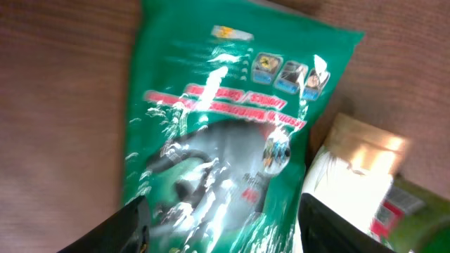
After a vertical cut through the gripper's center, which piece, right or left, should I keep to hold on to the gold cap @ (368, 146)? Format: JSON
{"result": "right"}
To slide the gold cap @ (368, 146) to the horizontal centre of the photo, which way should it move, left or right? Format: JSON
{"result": "left"}
